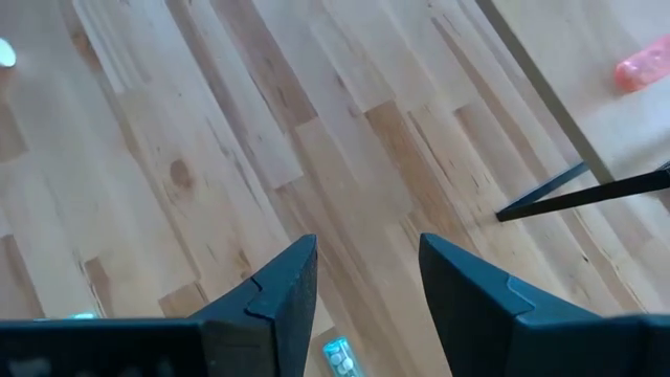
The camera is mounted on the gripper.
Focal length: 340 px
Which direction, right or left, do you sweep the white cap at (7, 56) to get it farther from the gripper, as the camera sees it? left
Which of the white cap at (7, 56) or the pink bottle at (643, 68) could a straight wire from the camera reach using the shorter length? the pink bottle
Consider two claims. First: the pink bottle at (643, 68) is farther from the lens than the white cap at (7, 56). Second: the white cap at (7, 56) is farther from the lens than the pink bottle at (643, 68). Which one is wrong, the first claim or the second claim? the first claim
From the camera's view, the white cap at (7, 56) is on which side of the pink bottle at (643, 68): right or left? left
